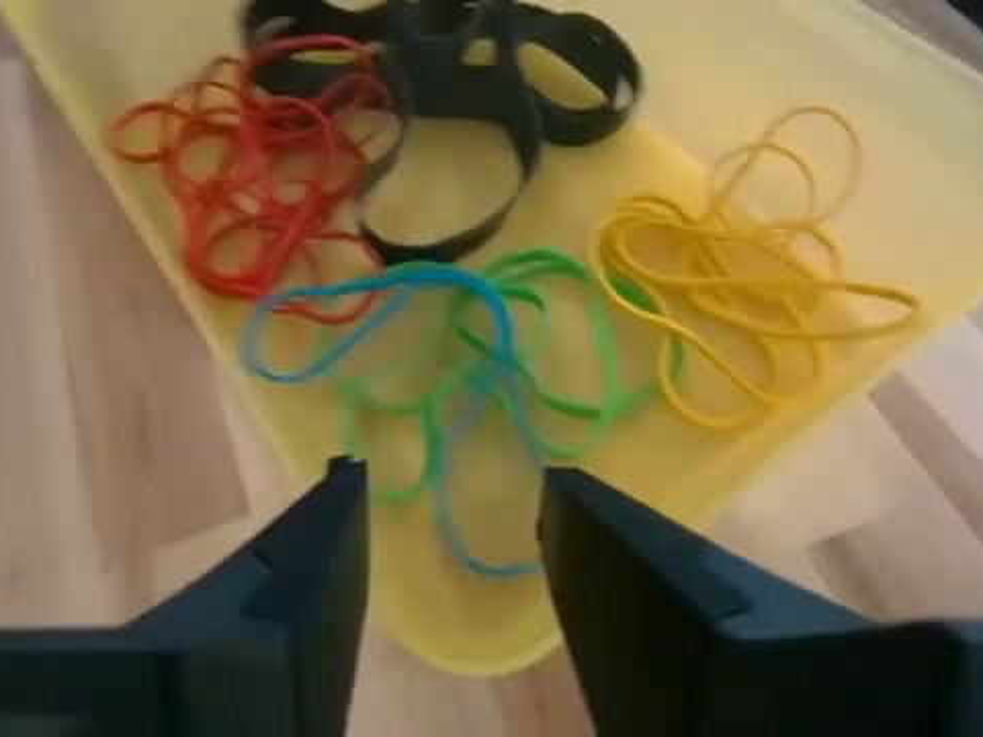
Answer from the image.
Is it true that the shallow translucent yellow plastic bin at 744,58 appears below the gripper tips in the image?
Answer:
no
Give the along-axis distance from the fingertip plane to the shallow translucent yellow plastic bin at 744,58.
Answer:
around 18.4 cm
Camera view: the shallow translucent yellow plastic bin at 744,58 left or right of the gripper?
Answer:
right
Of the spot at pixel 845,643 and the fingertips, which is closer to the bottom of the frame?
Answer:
the spot at pixel 845,643
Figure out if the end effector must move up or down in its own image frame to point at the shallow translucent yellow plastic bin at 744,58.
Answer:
up
